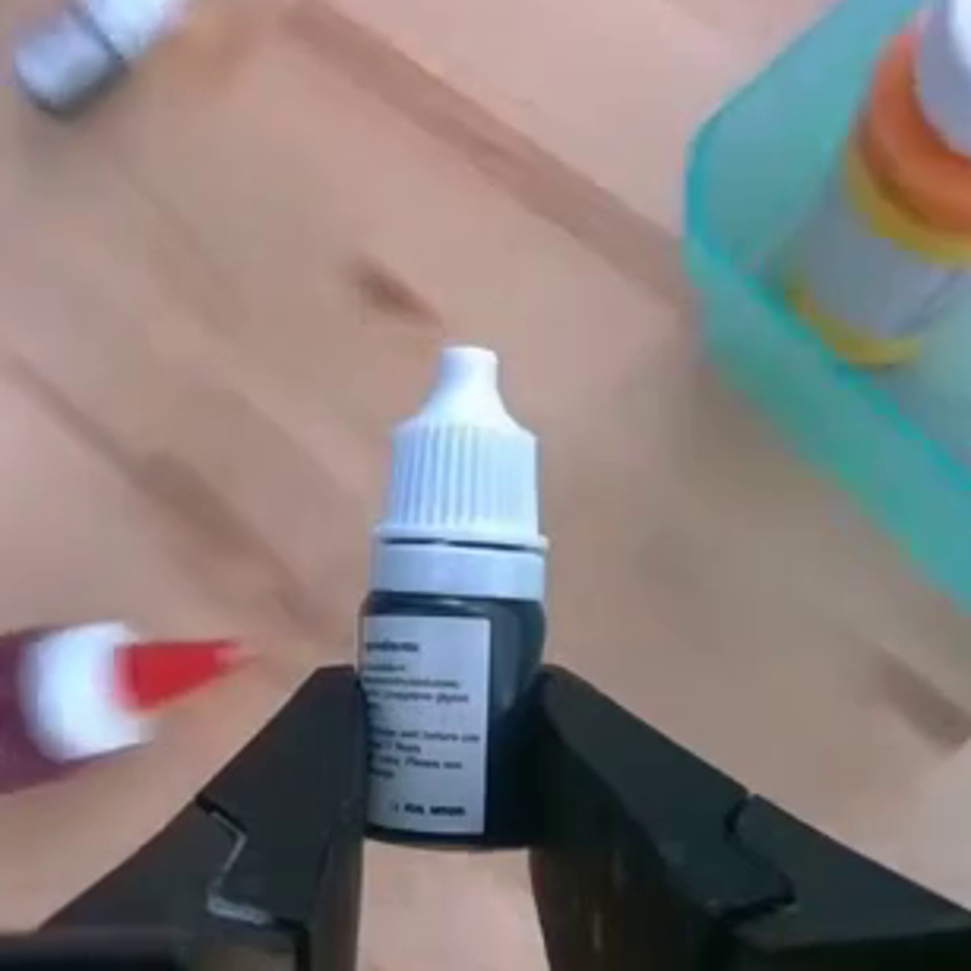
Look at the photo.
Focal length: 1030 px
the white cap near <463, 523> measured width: 14 millimetres
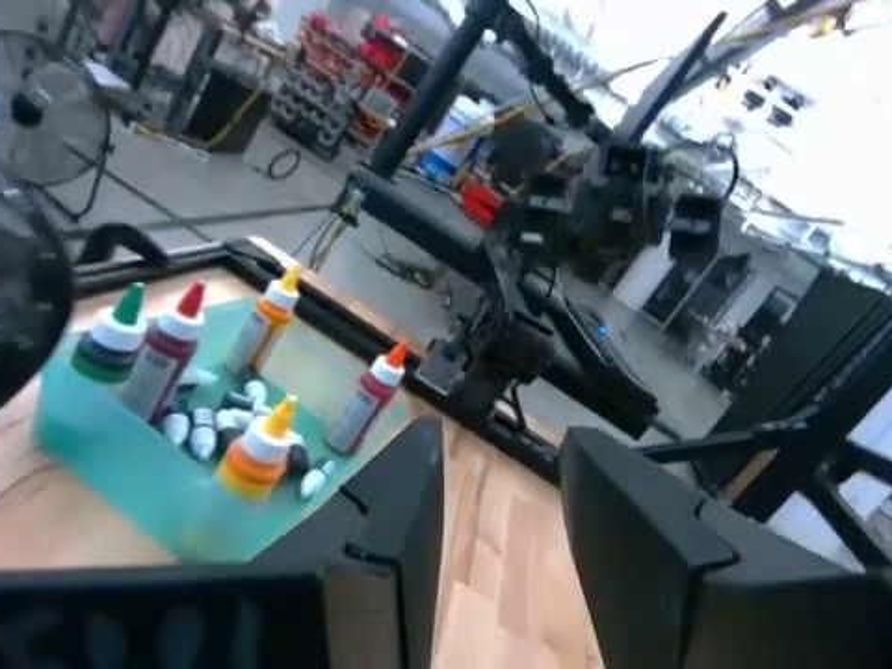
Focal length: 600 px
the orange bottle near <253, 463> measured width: 27 millimetres
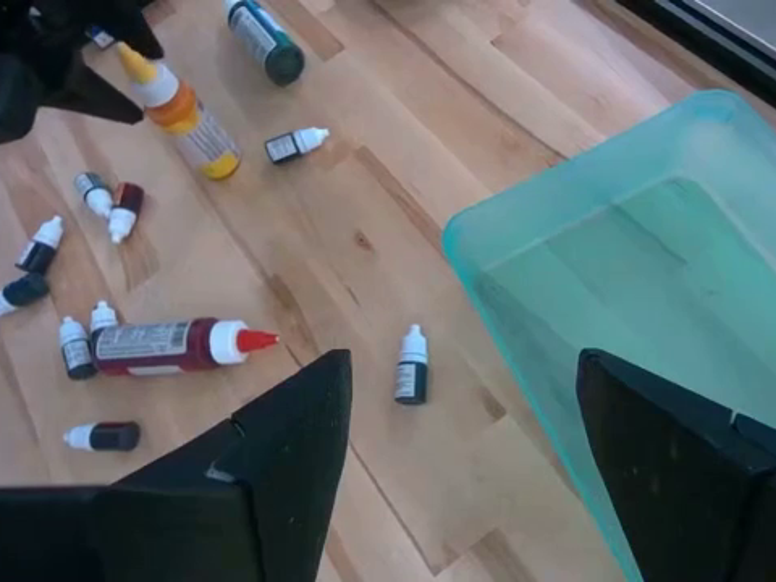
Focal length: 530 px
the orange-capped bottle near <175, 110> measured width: 33 millimetres
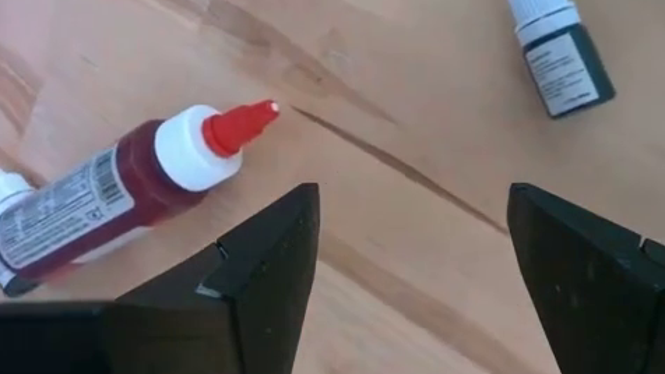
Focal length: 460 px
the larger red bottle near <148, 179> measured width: 30 millimetres
